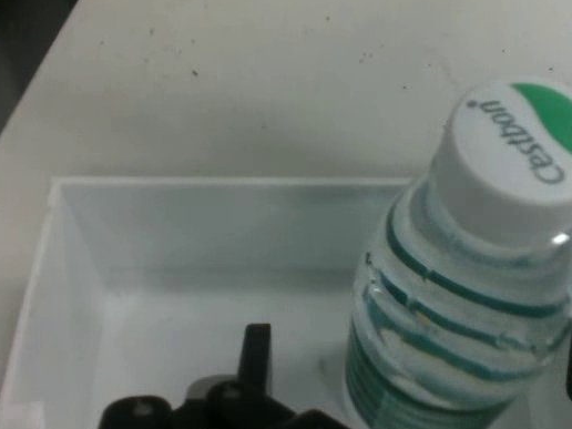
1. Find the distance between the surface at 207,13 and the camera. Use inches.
The depth is 17.9 inches.
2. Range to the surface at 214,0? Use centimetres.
Looks like 46.1 centimetres.
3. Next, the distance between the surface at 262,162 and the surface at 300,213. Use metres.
The distance is about 0.100 metres.
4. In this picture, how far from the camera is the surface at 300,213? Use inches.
It's about 11.5 inches away.
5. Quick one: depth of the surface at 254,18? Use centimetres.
Its depth is about 45.1 centimetres.
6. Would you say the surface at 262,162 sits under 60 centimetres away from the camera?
Yes.
